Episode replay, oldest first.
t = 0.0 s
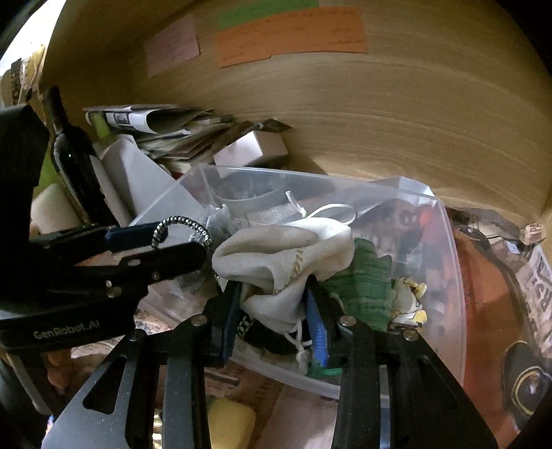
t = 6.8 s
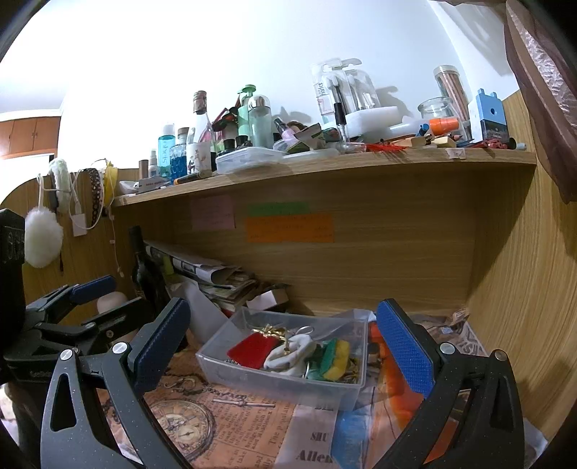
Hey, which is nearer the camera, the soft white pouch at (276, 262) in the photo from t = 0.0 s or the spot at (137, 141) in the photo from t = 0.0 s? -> soft white pouch at (276, 262) in the photo from t = 0.0 s
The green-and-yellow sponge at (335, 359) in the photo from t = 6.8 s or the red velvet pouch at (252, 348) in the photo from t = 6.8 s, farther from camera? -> red velvet pouch
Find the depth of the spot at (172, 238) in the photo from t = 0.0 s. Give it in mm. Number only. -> 201
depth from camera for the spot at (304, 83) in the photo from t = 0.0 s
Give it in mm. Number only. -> 215
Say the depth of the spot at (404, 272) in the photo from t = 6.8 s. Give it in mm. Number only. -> 410
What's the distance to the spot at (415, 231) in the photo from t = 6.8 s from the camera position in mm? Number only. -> 384
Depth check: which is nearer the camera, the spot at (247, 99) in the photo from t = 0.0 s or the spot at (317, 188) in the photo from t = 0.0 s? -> spot at (317, 188) in the photo from t = 0.0 s
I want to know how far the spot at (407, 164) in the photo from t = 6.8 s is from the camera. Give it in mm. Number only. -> 199
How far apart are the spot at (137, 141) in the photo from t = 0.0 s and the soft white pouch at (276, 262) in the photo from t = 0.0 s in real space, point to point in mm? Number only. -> 262
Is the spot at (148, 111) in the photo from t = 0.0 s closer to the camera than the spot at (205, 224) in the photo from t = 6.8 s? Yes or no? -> Yes.
